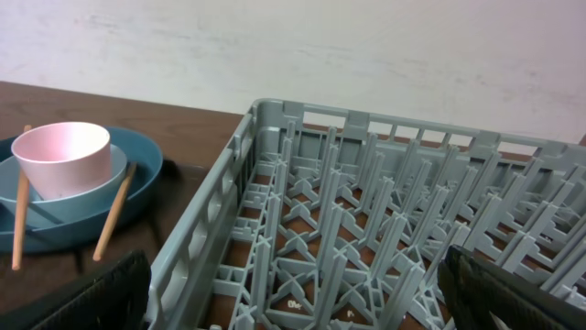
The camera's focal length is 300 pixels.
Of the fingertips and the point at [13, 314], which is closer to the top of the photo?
The fingertips are nearer the top of the photo than the point at [13, 314].
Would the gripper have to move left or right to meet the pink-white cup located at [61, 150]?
Pretty sure it's left.
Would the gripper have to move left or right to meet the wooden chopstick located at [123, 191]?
Pretty sure it's left.
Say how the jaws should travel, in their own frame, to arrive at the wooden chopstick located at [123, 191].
Go 6 inches to the left, 3 inches down and 7 inches forward.
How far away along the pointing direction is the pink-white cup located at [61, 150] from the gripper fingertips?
The pink-white cup located at [61, 150]: 8 inches.
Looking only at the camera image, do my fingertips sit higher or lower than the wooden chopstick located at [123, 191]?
The fingertips are lower in the camera image.
